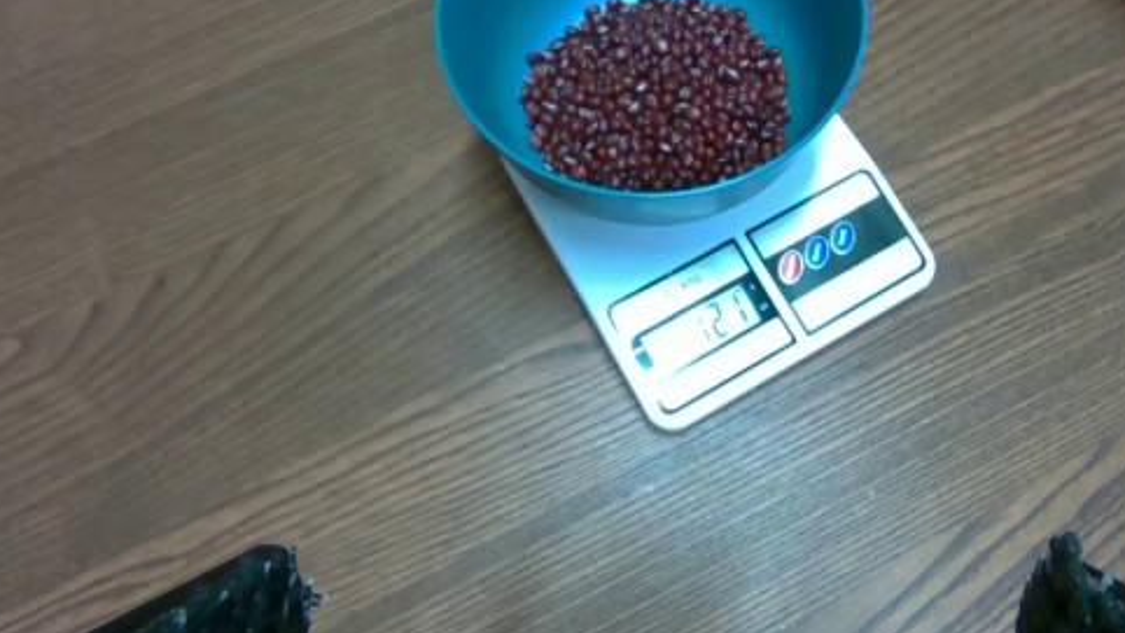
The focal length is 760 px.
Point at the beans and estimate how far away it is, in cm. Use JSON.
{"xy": [654, 92], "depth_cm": 33.5}
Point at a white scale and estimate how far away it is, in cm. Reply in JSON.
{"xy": [778, 286], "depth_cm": 34.8}
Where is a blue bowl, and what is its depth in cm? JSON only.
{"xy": [825, 17], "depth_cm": 32.6}
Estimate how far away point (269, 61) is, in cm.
40.6
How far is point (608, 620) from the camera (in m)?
0.321
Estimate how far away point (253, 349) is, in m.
0.356
